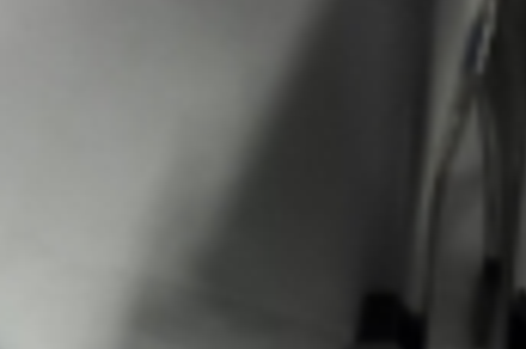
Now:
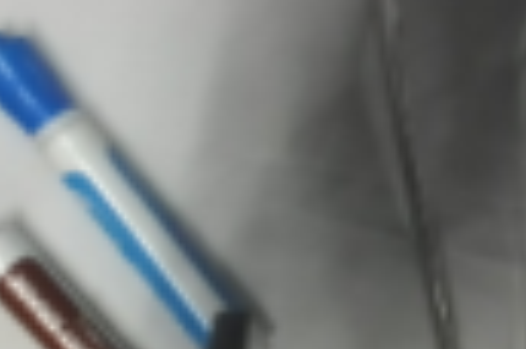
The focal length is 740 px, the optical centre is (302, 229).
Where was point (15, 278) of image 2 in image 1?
out of view
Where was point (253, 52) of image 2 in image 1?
[108, 110]
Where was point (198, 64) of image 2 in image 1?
[21, 117]
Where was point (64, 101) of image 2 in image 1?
out of view
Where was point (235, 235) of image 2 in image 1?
out of view
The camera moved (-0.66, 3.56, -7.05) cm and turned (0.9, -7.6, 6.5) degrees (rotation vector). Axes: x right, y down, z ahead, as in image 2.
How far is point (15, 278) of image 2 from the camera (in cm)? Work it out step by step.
In image 1: out of view, so can't triangulate
Depth by eye ≈ 22.6 cm
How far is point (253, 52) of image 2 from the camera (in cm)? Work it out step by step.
In image 1: (108, 110)
Lens distortion: small
Without the rotation = (108, 110) rotated by (-0.9, 7.6, -6.5) degrees = (199, 141)
Shift in y = 141 − 52 = 89 px
Pixels from centre = 141 − 229 = -88 px
Depth = (focal length × move down − pixels from centre × move ahead) / shift = (740 × 3.56 − (-88) × (-7.05)) / 89 = (2634.4 − 620.4) / 89 = 2014 / 89 = 22.6 cm
